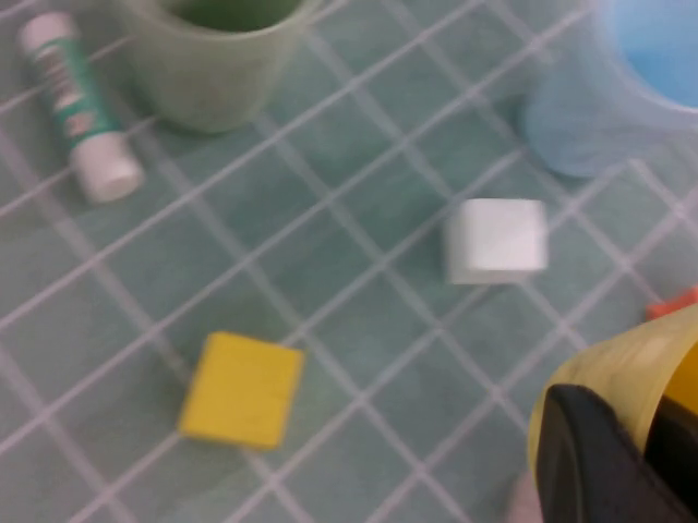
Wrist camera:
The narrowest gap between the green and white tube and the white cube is 5.4 inches.
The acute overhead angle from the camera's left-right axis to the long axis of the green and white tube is 64 degrees.
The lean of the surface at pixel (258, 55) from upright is 8 degrees.
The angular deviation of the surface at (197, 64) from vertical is 7 degrees.
